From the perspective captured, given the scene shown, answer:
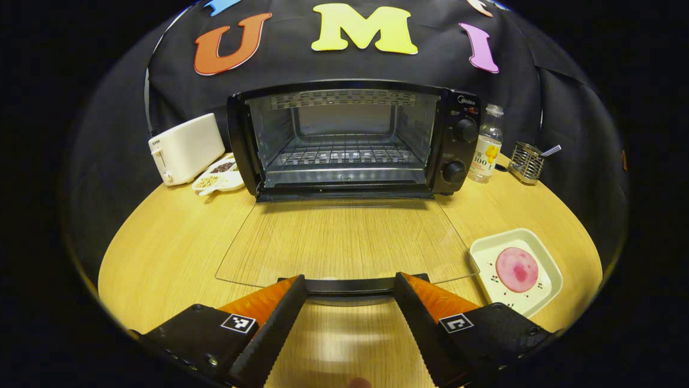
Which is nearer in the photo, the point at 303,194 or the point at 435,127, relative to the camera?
the point at 435,127

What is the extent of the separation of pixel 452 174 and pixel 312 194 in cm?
20.0

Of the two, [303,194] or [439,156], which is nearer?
[439,156]

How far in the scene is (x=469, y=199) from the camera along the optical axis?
275 millimetres

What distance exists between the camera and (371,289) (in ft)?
0.479

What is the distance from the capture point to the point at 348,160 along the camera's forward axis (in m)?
0.315

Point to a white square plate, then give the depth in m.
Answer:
[485,249], 0.183 m

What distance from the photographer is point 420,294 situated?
0.101m

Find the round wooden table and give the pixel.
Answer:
(164,243)

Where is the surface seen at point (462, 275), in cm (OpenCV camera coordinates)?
(12.9, 10.0, 16.2)

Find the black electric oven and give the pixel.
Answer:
(349,136)

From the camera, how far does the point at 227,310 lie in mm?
74

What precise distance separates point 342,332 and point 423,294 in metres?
0.087

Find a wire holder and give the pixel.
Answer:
(526, 163)

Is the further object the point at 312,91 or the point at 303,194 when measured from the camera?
the point at 303,194

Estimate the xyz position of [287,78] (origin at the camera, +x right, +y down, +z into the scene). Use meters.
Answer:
(-0.171, -0.384, 0.446)

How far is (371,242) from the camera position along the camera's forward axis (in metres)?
0.216

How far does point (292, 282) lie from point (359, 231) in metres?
0.122

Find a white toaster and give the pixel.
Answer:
[184,147]

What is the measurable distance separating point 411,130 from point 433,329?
31.4cm

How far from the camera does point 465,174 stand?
0.771ft

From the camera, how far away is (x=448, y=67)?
1.371 feet

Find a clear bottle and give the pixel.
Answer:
(486, 151)
